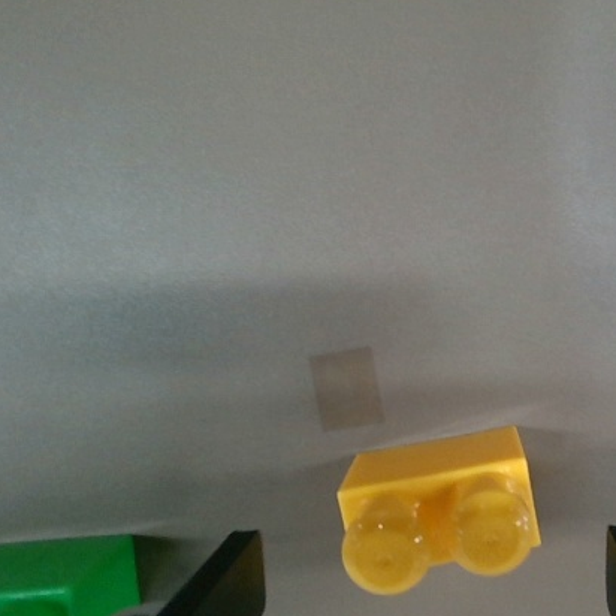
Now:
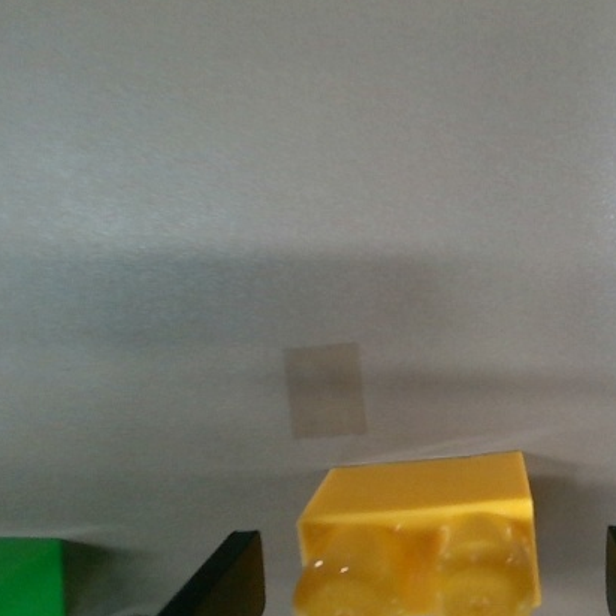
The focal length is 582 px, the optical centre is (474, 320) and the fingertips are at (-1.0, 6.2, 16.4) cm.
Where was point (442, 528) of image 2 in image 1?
[455, 486]
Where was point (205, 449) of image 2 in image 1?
[250, 446]
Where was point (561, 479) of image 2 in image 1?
[551, 445]
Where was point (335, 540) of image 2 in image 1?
[369, 505]
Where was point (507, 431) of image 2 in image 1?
[502, 409]
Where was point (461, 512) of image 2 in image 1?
[468, 473]
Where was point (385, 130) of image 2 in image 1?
[379, 167]
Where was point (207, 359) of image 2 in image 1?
[244, 371]
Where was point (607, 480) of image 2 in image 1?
[590, 442]
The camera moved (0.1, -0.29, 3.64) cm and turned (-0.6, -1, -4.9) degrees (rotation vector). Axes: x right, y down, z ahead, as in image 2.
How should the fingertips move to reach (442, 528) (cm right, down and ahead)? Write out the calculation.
Same point in image 1: (455, 486)
Lens distortion: small
Corrected for the turn = (455, 486) rotated by (0.6, 1, 4.9) degrees = (451, 478)
Disparity in y = 478 - 528 = -50 px
Pixels from centre = 478 - 320 = 158 px
Depth = (focal length * move down - pixels from centre * move ahead) / disparity = (582 * (-0.29) - 158 * 3.64) / (-50) = (-168.78 - 575.12) / (-50) = -743.9 / (-50) = 14.9 cm
Right of the camera = (x - centre x) * depth / focal length = (442 - 474) * 14.9 / 582 = -0.8 cm
Down from the camera = (y - centre y) * depth / focal length = (528 - 320) * 14.9 / 582 = 5.3 cm
Offset = (right, down, depth) - fingertips = (-0.8, 5.3, 14.9) - (-1.0, 6.2, 16.4) = (0.2, -0.9, -1.5) cm
Between the fingers? maybe
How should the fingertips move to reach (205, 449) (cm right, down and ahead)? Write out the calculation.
Same point in image 1: (250, 446)
Lens distortion: small
Corrected for the turn = (250, 446) rotated by (0.6, 1, 4.9) degrees = (252, 420)
Disparity in x = 252 - 205 = 47 px
Pixels from centre = 252 - 474 = -222 px
Depth = (focal length * move right - pixels from centre * move ahead) / disparity = (582 * 0.1 - (-222) * 3.64) / 47 = (58.2 - (-808.08)) / 47 = 866.28 / 47 = 18.4 cm
Right of the camera = (x - centre x) * depth / focal length = (205 - 474) * 18.4 / 582 = -8.5 cm
Down from the camera = (y - centre y) * depth / focal length = (449 - 320) * 18.4 / 582 = 4.1 cm
Offset = (right, down, depth) - fingertips = (-8.5, 4.1, 18.4) - (-1.0, 6.2, 16.4) = (-7.5, -2.1, 2.0) cm
Between the fingers? no
